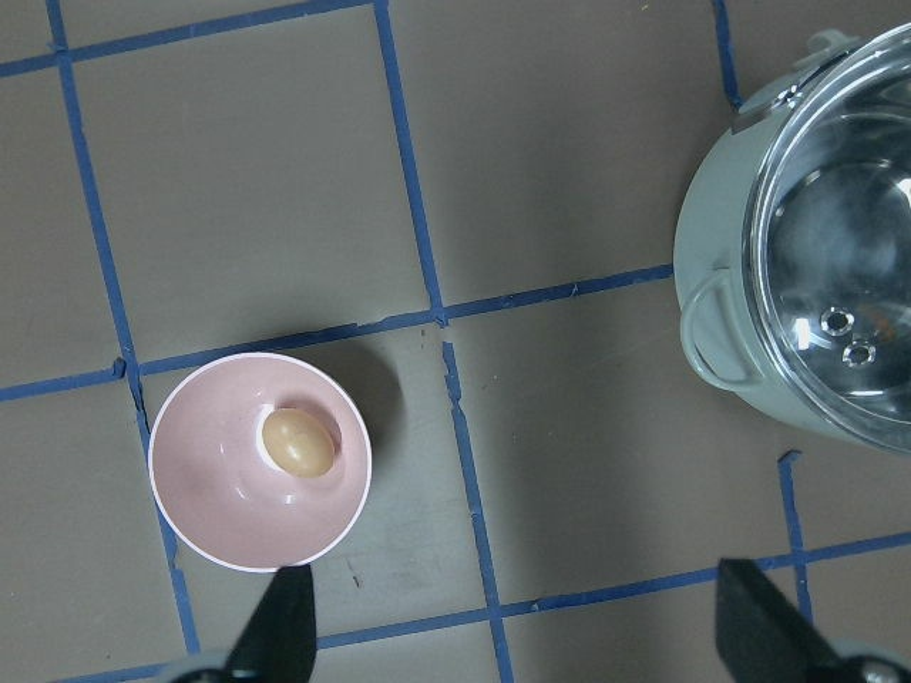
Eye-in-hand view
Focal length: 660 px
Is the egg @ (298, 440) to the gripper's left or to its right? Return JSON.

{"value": "left"}

